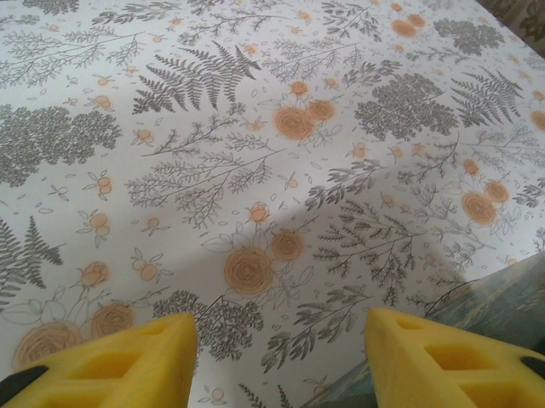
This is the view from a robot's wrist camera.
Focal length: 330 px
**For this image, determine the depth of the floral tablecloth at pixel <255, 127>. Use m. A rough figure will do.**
0.35m

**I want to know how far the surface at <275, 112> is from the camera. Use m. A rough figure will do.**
0.36m

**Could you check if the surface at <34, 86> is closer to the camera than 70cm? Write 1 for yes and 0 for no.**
1

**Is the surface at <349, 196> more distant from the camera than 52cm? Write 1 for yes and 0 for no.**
0

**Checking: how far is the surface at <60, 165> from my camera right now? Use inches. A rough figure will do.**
11in

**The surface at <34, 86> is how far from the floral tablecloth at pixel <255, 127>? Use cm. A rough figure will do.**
22cm

